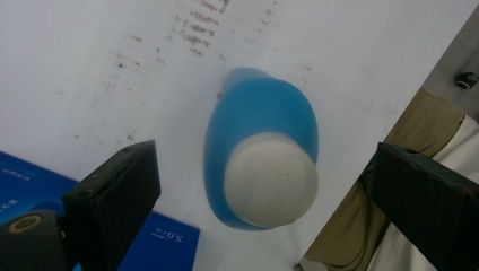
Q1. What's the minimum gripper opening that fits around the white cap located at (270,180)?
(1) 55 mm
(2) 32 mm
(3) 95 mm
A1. 2

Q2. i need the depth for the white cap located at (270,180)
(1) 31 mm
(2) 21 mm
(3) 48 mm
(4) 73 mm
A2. 4

